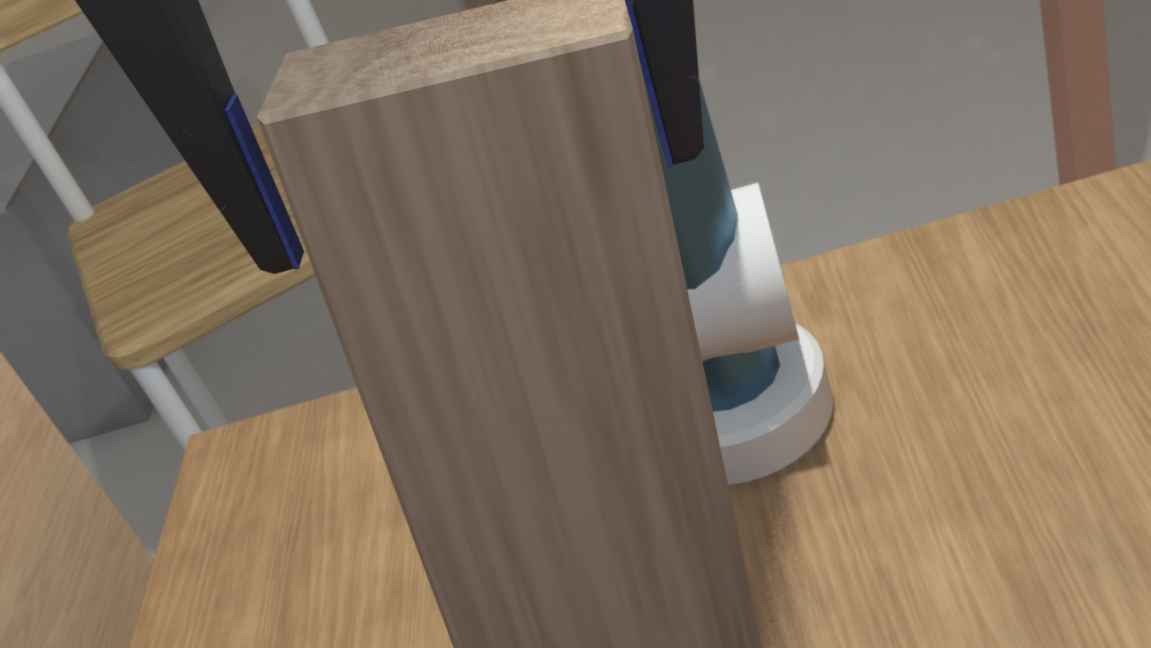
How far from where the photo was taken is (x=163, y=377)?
1451 mm

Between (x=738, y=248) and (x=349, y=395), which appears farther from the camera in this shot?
(x=349, y=395)

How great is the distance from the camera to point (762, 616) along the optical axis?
0.604 m

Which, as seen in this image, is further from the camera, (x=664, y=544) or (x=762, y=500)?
(x=762, y=500)

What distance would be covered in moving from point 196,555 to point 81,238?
40.33 inches

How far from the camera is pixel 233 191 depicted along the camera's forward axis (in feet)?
0.673

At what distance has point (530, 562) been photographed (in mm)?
231

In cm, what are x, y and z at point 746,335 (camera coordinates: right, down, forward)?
(8.3, 0.5, 63.0)

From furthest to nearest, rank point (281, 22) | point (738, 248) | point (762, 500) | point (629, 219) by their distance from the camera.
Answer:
point (281, 22) → point (762, 500) → point (738, 248) → point (629, 219)

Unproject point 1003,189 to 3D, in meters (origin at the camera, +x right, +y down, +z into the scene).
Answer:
(0.634, -0.199, 1.923)

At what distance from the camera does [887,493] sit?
0.638 metres

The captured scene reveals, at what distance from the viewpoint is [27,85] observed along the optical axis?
2.320 meters

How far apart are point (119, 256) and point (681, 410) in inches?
58.99

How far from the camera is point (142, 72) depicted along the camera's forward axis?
0.193 meters

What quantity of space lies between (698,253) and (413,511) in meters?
0.396

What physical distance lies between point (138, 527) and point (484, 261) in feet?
6.142

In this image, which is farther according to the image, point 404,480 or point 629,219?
point 404,480

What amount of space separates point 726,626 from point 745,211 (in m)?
0.401

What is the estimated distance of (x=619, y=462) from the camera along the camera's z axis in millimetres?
221

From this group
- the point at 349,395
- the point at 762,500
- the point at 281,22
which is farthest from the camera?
the point at 281,22

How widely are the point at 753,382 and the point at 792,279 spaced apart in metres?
0.150

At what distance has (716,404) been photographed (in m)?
0.667

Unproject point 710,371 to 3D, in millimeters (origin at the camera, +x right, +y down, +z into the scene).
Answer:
(68, 24, 653)
